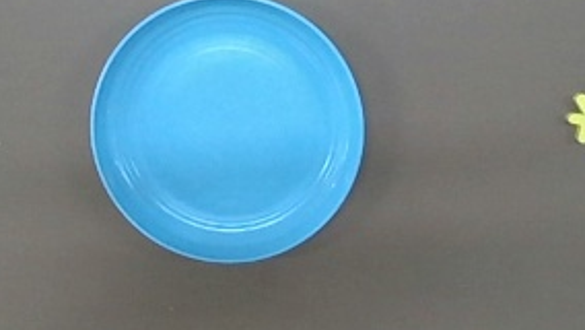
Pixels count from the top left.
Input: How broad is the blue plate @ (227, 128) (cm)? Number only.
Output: 19.9
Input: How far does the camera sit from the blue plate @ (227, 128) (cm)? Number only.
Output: 59.6
